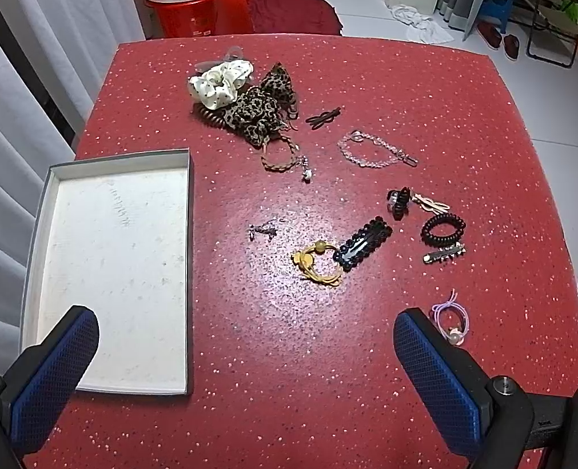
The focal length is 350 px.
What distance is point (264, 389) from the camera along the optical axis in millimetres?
354

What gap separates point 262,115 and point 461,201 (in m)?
0.303

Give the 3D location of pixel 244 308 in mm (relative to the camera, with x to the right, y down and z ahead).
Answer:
(-48, 83, 388)

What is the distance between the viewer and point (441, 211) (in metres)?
0.448

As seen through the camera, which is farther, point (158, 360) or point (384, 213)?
point (384, 213)

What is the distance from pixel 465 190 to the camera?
465 mm

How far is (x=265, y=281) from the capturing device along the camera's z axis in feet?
1.315

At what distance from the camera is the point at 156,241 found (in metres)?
0.407

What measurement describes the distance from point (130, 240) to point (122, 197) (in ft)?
0.213

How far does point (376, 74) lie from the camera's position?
549mm

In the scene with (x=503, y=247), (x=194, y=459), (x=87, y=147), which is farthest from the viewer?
(x=87, y=147)

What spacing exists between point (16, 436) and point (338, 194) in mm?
428

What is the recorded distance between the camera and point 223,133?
48.2cm

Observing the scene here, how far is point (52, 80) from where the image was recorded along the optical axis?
61.0 cm

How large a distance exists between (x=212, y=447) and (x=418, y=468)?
9.18 inches

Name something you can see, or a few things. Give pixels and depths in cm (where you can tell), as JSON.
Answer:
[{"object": "black beaded clip", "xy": [361, 243], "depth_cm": 41.9}, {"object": "clear bead bracelet", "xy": [375, 149]}, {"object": "black coil tie", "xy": [443, 229]}, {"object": "yellow hair tie", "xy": [318, 263]}, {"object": "red table", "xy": [298, 389], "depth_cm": 35.6}, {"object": "empty white tray", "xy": [115, 263], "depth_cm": 39.2}]

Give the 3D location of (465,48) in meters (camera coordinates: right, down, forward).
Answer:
(0.948, -0.923, 1.478)

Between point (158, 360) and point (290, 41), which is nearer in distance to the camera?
point (158, 360)
